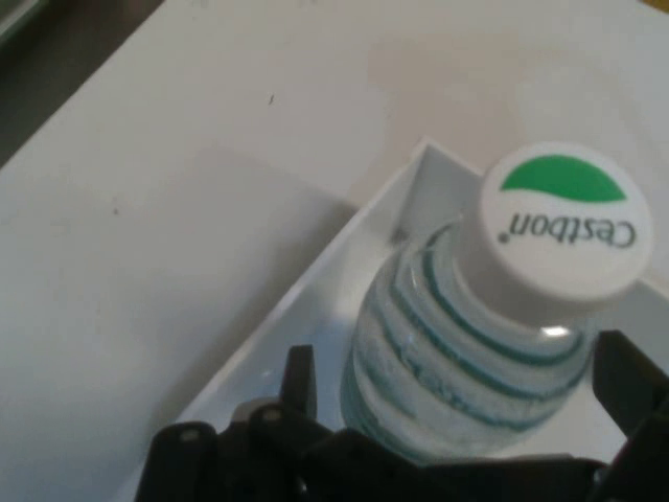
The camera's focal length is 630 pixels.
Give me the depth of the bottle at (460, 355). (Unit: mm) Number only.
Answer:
144
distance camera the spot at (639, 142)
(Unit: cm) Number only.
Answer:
36.1
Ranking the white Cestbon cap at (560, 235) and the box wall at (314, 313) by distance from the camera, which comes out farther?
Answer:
box wall
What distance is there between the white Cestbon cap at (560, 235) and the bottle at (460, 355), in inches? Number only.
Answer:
1.8
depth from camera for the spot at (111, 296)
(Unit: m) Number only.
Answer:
0.301
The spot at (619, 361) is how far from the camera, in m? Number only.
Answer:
0.157
